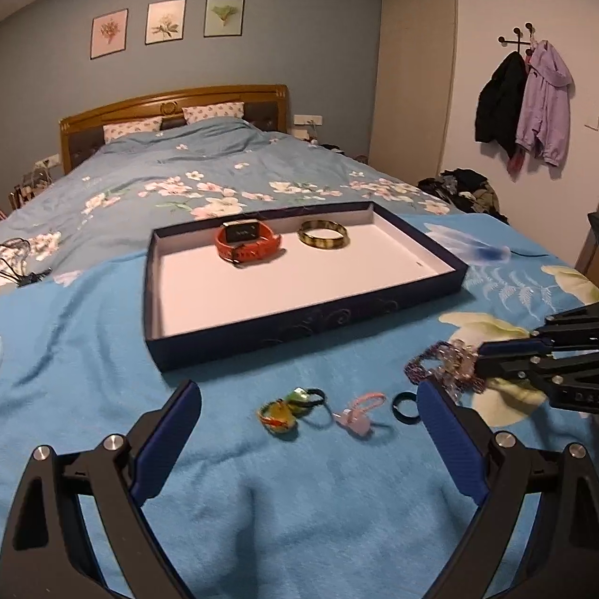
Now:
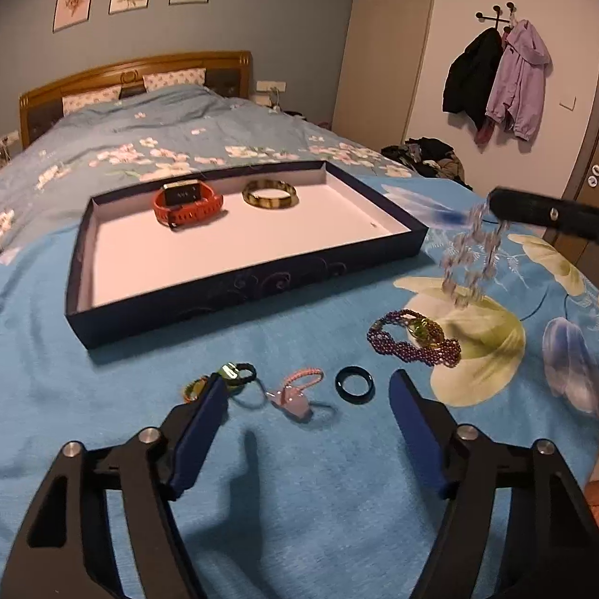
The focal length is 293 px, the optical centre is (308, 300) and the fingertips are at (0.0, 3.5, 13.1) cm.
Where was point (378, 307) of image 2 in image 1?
[426, 340]
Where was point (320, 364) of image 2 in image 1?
[379, 390]
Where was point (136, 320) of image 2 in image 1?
[211, 348]
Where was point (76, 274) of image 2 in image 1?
[149, 303]
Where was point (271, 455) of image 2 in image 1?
[336, 467]
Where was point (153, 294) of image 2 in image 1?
[231, 326]
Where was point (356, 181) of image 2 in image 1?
[400, 221]
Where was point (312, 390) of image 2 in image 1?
[372, 412]
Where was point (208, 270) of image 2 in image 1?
[280, 307]
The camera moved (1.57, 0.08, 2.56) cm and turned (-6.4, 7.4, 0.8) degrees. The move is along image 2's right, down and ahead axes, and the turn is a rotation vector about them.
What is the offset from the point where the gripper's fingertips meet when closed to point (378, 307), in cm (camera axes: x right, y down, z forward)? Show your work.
Same point in image 1: (426, 340)
Lens distortion: small
Corrected for the turn = (426, 340) rotated by (6.4, -7.4, -0.8) degrees = (383, 305)
Shift in x = 383 - 378 = 5 px, too small to triangulate
Depth ≈ 21.0 cm
Right of the camera = (x - centre x) · depth / focal length = (378 - 308) · 21.0 / 293 = 5.0 cm
Down from the camera = (y - centre y) · depth / focal length = (307 - 300) · 21.0 / 293 = 0.5 cm
From the fingertips = (right, down, depth) - fingertips = (5.0, 0.5, 21.0) - (0.0, 3.5, 13.1) = (5.0, -3.0, 7.9) cm
If I closed now, would that point be between the fingertips? no
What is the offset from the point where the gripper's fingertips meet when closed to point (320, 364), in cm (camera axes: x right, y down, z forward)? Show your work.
Same point in image 1: (379, 390)
Lens distortion: too large to triangulate
Depth ≈ 16.7 cm
Right of the camera = (x - centre x) · depth / focal length = (320 - 308) · 16.7 / 293 = 0.7 cm
Down from the camera = (y - centre y) · depth / focal length = (364 - 300) · 16.7 / 293 = 3.6 cm
From the fingertips = (right, down, depth) - fingertips = (0.7, 3.6, 16.7) - (0.0, 3.5, 13.1) = (0.7, 0.1, 3.6) cm
If I closed now, would that point be between the fingertips? no
